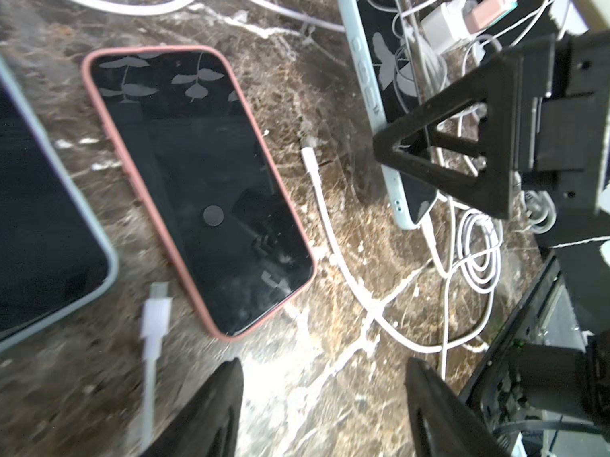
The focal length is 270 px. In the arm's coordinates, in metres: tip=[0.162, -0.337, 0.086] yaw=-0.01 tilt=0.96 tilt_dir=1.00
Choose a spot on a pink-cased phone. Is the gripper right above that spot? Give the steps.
Pink-cased phone: at (195, 185)
Where the gripper would land: (243, 347)
Error right in the image ≈ -0.038 m
Error up in the image ≈ 0.080 m
Image right, in the arm's axes = (cos(yaw), sin(yaw)) = (cos(-0.01), sin(-0.01)) = (1.000, -0.010)
Image up, in the arm's axes = (-sin(yaw), cos(yaw)) = (0.010, 1.000)
Move = error right × image right + error up × image up = -0.038 × (1.000, -0.010) + 0.080 × (0.010, 1.000) = (-0.037, 0.080) m
Goal = tip + move = (0.162, -0.337) + (-0.037, 0.080) = (0.125, -0.257) m
Length of the move = √((-0.037)² + 0.080²) = 0.088 m
Lined up (within 0.02 m)? 0.088 ≥ 0.02, so no
